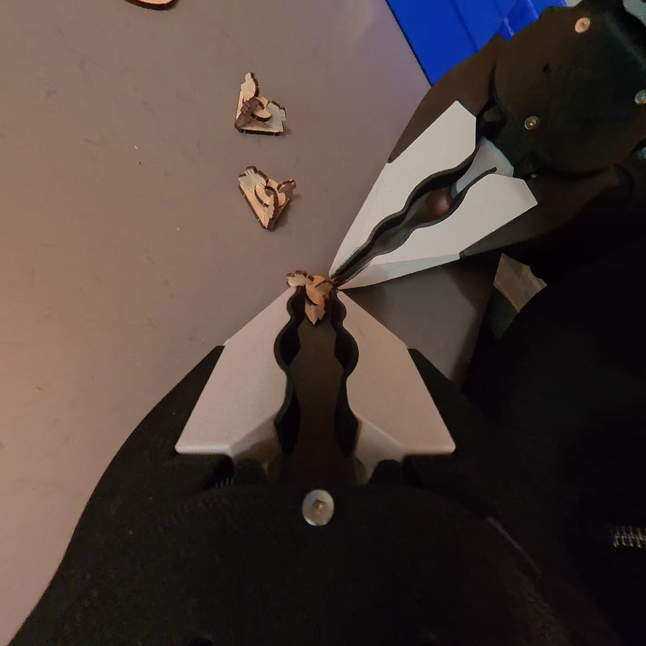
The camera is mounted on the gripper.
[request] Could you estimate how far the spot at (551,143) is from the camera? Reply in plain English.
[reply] Its depth is about 12.1 cm.
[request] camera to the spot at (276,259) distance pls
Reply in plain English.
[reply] Roughly 15.5 cm from the viewpoint.
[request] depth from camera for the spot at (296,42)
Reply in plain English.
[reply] 21.0 cm from the camera.
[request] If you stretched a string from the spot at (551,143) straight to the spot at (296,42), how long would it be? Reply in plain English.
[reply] roughly 20.4 cm
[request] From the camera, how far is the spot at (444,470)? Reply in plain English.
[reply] The depth is 6.0 cm.
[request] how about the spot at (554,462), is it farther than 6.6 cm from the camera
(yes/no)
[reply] yes
